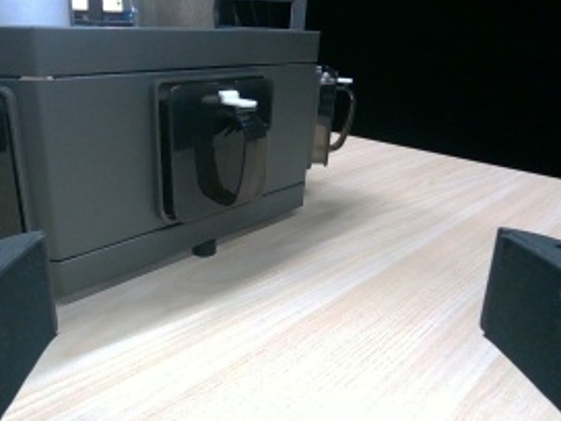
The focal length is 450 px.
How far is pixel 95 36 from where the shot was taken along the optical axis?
19.2cm

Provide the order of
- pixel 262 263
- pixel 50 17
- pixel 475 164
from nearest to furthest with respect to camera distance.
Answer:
pixel 50 17
pixel 262 263
pixel 475 164

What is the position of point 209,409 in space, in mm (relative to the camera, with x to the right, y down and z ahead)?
(-28, 79, 175)

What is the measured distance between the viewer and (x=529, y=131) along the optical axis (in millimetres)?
1036

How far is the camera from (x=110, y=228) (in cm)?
22.9

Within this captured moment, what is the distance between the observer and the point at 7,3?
199 mm

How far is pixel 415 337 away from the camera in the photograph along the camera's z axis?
0.233 metres

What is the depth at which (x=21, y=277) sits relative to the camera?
7.8cm

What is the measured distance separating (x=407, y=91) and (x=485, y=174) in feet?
2.306

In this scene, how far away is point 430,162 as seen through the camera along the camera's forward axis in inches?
22.09

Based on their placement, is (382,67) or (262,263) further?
(382,67)

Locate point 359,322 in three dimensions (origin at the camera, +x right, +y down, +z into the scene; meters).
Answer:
(0.041, 0.059, 0.241)

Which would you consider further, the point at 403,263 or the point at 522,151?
the point at 522,151

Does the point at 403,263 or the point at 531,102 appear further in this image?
the point at 531,102

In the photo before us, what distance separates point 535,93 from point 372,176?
715 millimetres

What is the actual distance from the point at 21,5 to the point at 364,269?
0.244m

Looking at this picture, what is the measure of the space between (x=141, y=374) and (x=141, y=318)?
0.041 m

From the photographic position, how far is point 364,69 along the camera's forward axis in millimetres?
1223

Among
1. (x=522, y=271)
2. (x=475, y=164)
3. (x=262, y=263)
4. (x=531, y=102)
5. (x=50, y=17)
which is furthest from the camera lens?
(x=531, y=102)

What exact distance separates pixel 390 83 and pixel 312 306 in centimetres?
104.7

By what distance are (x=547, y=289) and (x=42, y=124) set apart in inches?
7.42

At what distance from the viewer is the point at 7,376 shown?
0.073 m

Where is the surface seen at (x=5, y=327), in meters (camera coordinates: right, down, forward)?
(-0.047, 0.020, 0.072)
